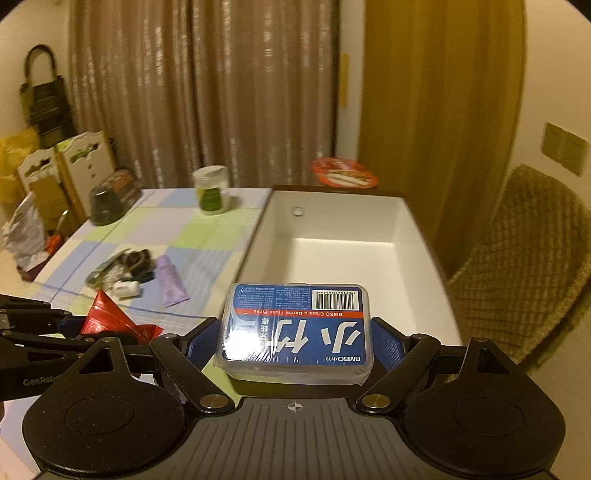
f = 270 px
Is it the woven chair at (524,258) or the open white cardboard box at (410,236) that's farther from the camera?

the woven chair

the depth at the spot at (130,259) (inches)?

17.7 inches

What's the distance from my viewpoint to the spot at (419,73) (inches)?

21.4 inches

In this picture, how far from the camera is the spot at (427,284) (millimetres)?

346 millimetres

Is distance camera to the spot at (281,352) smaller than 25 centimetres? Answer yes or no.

yes

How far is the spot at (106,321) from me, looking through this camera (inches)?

7.2 inches

